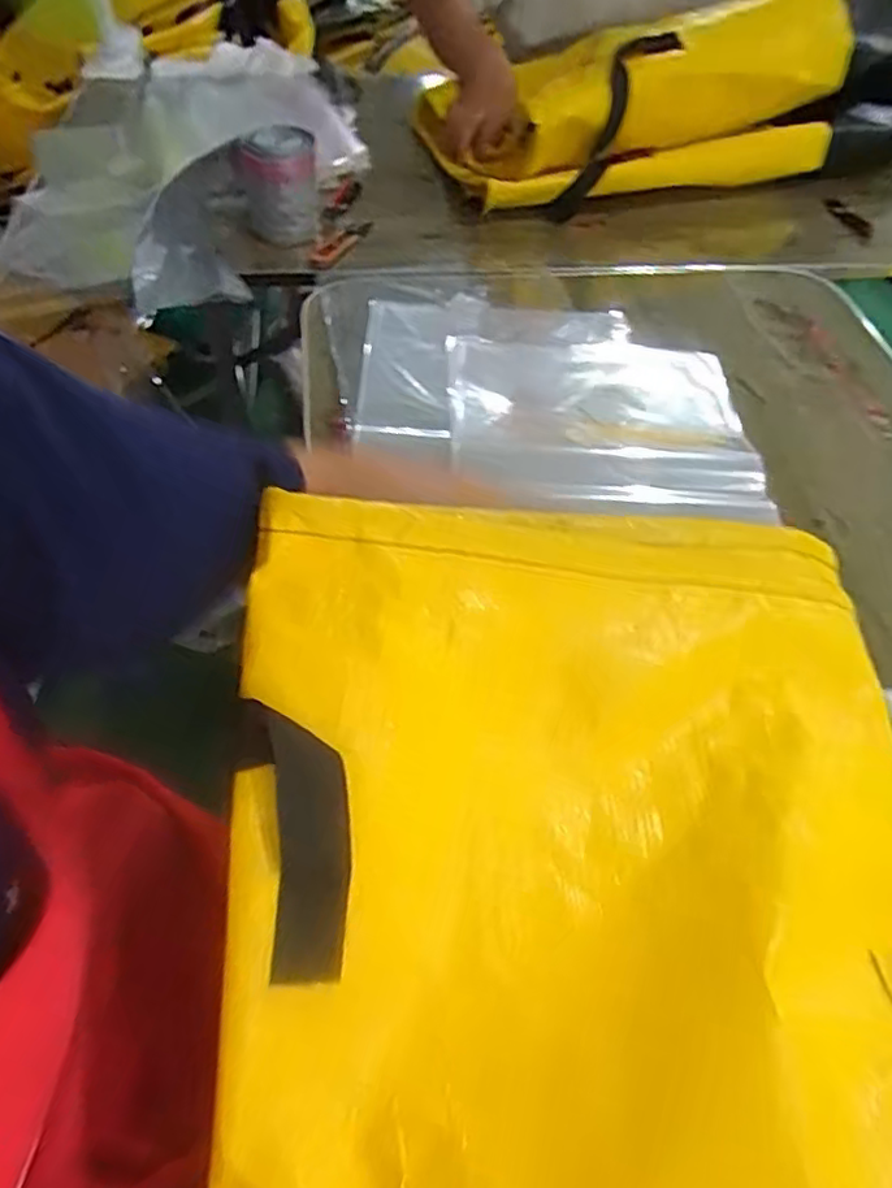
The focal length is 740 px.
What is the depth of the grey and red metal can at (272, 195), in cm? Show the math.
Opposite edges: (280, 126), (280, 247)
True span: about 12.6 cm
Span in pixels = 247 - 126 = 121 px
Depth = focal length * true span / span in pixels = 740 * 12.6 / 121 = 77.1 cm
